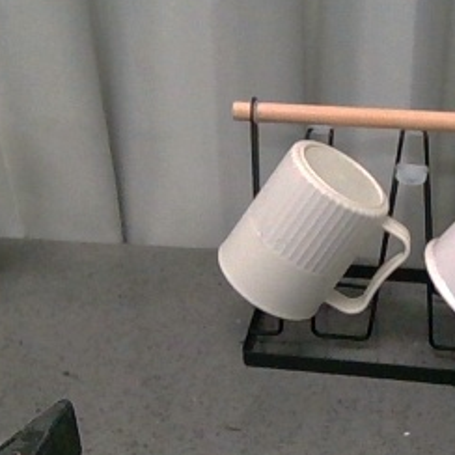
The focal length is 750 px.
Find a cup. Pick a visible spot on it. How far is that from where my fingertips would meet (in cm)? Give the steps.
Where the fingertips would meet: pixel (367, 420), depth ≈ 10.0 cm
Cup: pixel (317, 211), depth ≈ 45.9 cm
Ahead = object depth - fingertip depth = 45.9 - 10.0 = 35.9 cm
Right of the fingertips ≈ -0.2 cm
Down from the fingertips ≈ -4.8 cm
Straight-line distance = √(ahead² + right² + down²) = √(35.9² + (-0.2)² + (-4.8)²) = 36.2 cm
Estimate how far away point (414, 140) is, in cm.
53.9
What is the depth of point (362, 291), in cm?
55.9
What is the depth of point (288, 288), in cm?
48.6
